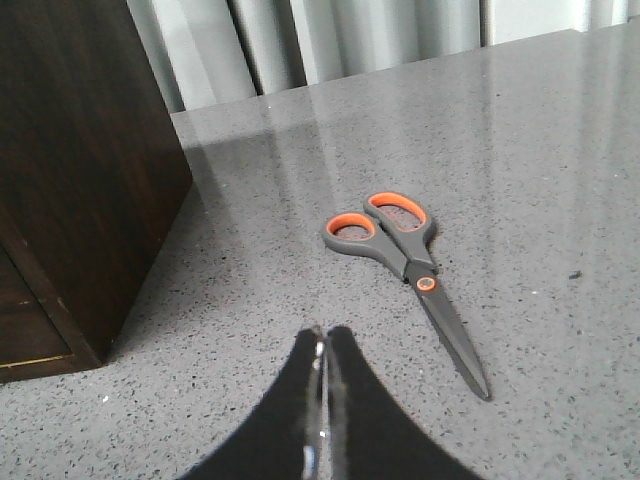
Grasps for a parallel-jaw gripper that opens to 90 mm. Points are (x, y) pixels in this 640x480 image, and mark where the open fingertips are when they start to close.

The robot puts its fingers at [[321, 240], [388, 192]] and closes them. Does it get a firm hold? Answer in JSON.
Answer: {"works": false, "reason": "slips"}

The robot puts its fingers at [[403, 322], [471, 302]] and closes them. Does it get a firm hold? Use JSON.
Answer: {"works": false, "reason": "off_balance"}

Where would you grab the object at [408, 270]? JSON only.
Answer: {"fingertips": [[385, 287], [448, 257]]}

